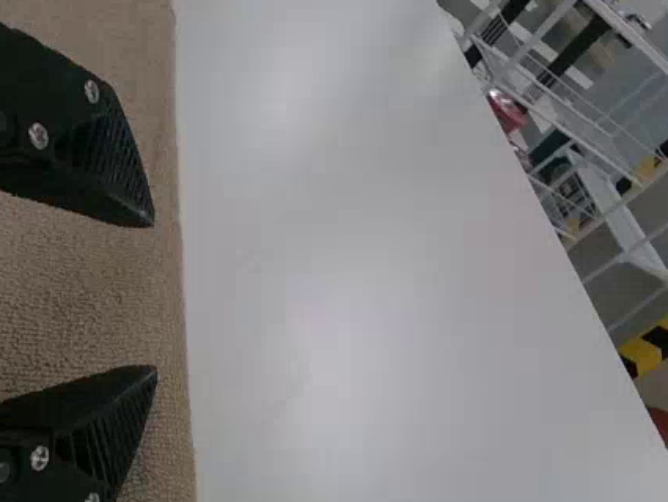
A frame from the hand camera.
line length the point at (x=396, y=469) to the towel at (x=18, y=298) (inches) = 7.1
closer to camera (the point at (x=69, y=216) vs the towel at (x=18, y=298)) = towel at (x=18, y=298)
point-to-point distance the point at (x=620, y=317)–the point at (x=400, y=90) (inches) = 76.6
range to the point at (x=400, y=90) (inches) = 24.7
depth gap the point at (x=651, y=392) vs the point at (x=415, y=32) (inches) = 60.5
est. distance the point at (x=407, y=79) to the point at (x=69, y=216) (inches) = 18.6
camera proximity the point at (x=407, y=79) vs the point at (x=620, y=317) = point at (x=407, y=79)
